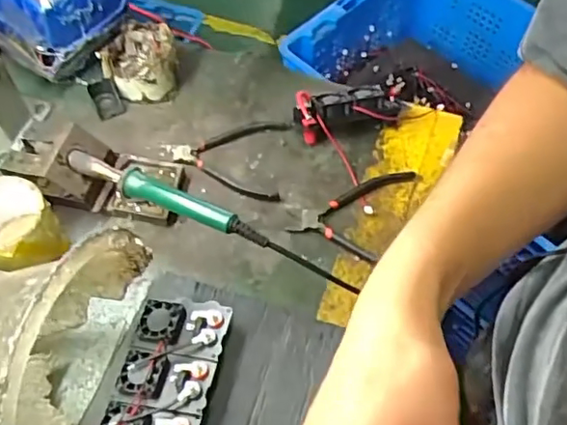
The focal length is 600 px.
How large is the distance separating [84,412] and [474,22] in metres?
0.960

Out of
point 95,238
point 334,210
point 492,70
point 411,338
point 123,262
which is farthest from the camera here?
point 492,70

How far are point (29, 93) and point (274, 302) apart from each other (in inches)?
16.36

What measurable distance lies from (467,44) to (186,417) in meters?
0.925

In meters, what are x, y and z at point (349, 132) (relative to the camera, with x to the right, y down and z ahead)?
(0.079, -0.095, 0.712)

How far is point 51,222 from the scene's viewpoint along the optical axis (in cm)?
60.3

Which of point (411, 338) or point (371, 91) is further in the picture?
point (371, 91)

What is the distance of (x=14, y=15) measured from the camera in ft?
2.208

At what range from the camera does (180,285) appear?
0.615m

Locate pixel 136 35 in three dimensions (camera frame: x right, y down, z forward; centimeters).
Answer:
(-18.4, -22.1, 74.7)

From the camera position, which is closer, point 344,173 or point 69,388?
point 69,388

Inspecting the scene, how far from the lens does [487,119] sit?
0.374 meters

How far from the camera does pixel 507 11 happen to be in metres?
1.093

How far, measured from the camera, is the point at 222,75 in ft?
2.502

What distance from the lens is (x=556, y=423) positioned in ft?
1.163

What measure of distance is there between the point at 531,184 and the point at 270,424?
1.070ft

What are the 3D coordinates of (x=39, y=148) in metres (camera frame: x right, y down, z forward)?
(-0.258, -0.068, 0.631)

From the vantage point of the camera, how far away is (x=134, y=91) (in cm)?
72.3

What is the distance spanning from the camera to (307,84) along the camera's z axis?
756mm

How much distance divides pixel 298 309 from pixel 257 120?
9.67 inches

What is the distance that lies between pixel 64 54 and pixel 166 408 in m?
0.425

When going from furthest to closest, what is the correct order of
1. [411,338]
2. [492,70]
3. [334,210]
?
[492,70], [334,210], [411,338]

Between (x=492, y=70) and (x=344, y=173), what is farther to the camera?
(x=492, y=70)
